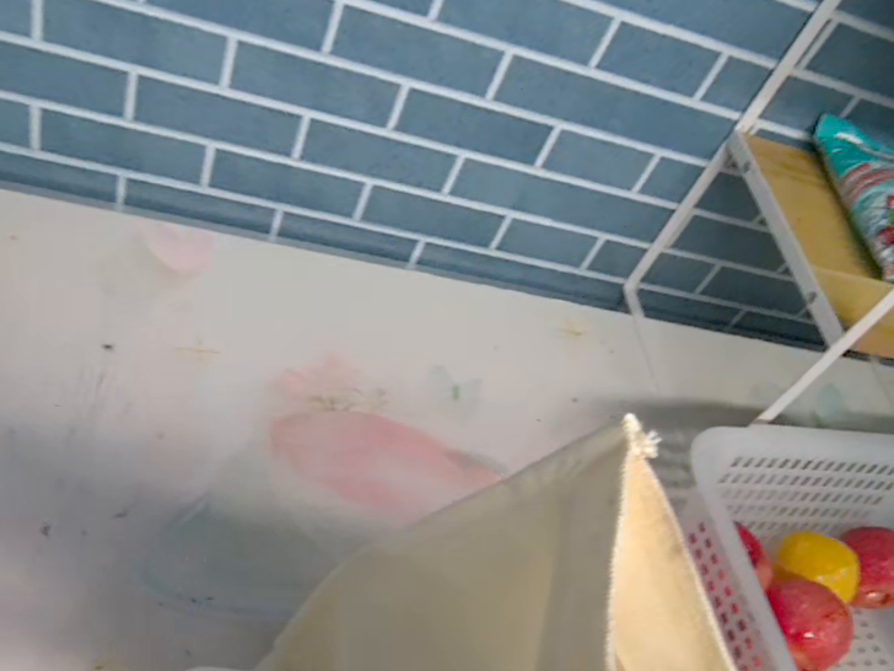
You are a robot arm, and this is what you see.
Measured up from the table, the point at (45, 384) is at 0.0 centimeters.
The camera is 44.5 centimeters above the table.
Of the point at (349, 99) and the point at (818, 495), the point at (349, 99) is higher.
